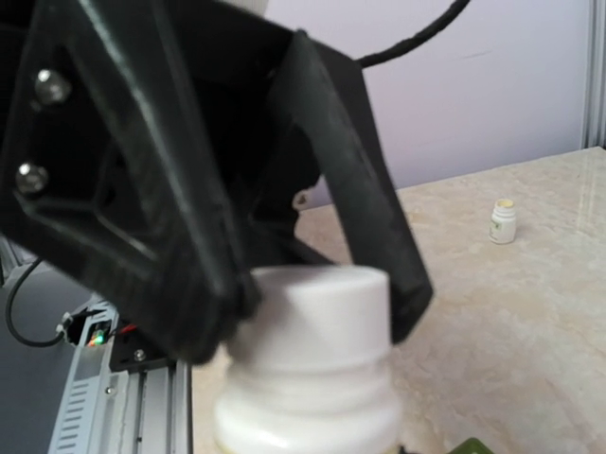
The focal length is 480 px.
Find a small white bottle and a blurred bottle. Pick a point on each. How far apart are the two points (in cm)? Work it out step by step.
Small white bottle: at (503, 221), depth ≈ 54.2 cm
Blurred bottle: at (312, 369), depth ≈ 7.1 cm
Gap across the image ≈ 24.0 cm
Depth gap = 54.2 - 7.1 = 47.1 cm
Straight-line distance = √(gap across the image² + depth gap²) = √(24.0² + 47.1²) = 52.9 cm
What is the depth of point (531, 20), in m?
0.701
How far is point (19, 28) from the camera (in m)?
0.101
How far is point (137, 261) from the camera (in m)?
0.079
